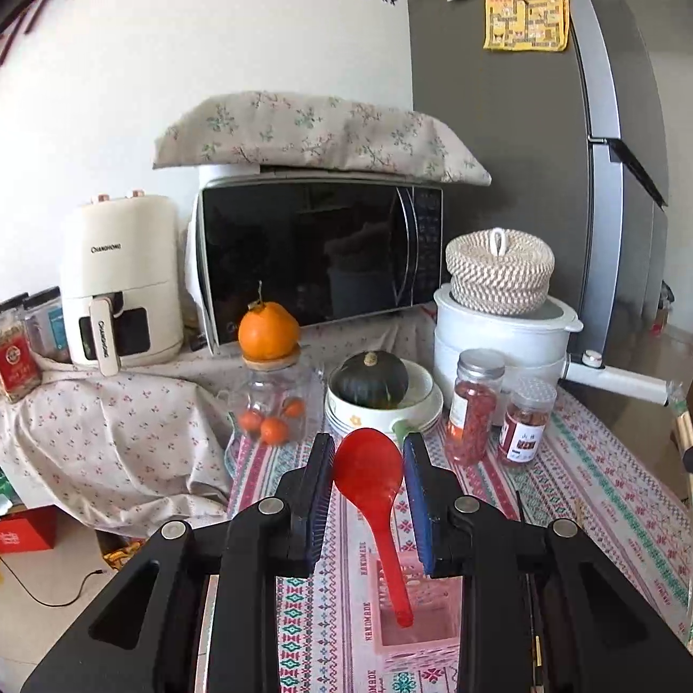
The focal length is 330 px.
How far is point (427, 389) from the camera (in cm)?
45.8
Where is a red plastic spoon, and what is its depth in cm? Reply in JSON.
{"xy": [367, 462], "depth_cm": 12.5}
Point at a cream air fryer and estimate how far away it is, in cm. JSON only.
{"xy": [118, 273], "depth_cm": 37.7}
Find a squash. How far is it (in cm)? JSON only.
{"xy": [372, 378], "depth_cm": 43.0}
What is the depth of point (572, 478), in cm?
36.5
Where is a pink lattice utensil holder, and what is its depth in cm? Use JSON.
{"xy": [440, 629], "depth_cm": 20.6}
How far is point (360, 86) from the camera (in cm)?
69.8
